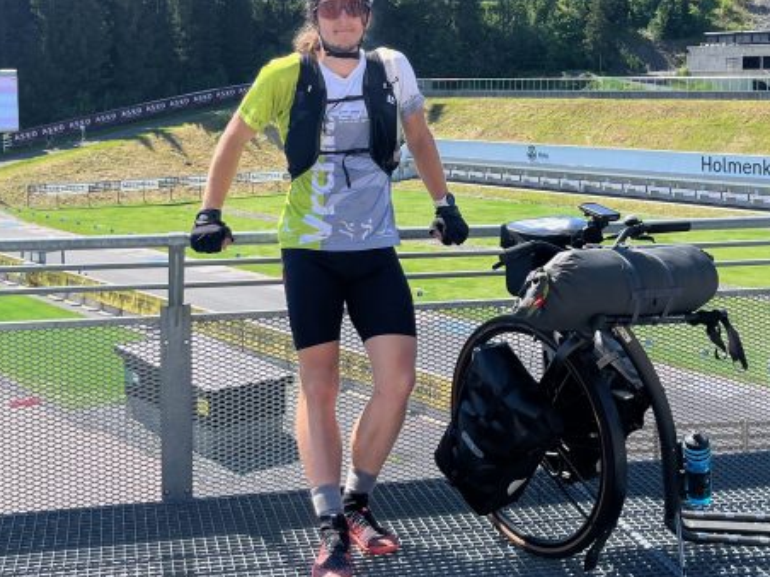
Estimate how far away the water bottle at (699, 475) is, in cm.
348.0
